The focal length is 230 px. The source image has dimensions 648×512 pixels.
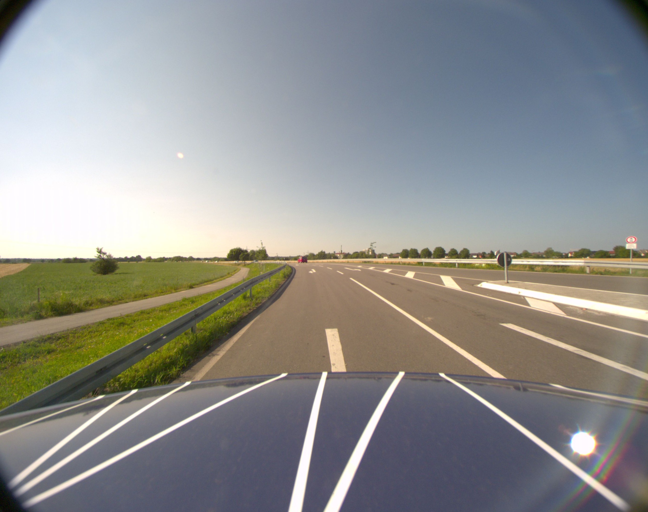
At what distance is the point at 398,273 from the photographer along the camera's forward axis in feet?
55.5

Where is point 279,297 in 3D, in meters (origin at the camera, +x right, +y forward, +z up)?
(-1.91, 9.43, -1.61)

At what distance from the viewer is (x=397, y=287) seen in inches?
421

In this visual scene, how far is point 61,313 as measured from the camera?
10473 mm

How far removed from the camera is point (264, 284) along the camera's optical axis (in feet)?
40.6

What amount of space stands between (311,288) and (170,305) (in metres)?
7.97

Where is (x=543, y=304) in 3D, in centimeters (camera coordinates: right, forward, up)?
(639, 665, -134)

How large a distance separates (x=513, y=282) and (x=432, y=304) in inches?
252

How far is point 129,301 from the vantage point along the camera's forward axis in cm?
1495

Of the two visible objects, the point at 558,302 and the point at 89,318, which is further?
the point at 89,318

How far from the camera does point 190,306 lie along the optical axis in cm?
1295

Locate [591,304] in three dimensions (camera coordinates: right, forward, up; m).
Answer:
(6.87, 5.88, -1.19)

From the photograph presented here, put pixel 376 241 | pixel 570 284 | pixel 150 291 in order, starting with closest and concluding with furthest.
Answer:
pixel 570 284
pixel 150 291
pixel 376 241

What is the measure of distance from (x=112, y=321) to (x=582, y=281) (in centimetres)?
2037

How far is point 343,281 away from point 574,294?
946 cm

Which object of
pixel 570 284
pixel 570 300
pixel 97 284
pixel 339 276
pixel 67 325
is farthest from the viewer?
pixel 97 284

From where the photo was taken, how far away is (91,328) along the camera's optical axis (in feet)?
26.4

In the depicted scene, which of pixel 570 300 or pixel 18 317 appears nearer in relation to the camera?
pixel 570 300

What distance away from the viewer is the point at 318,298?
28.9 feet

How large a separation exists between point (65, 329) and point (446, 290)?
14.3 meters

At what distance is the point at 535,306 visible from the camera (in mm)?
6480

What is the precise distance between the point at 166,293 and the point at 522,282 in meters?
24.8

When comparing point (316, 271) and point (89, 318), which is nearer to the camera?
point (89, 318)
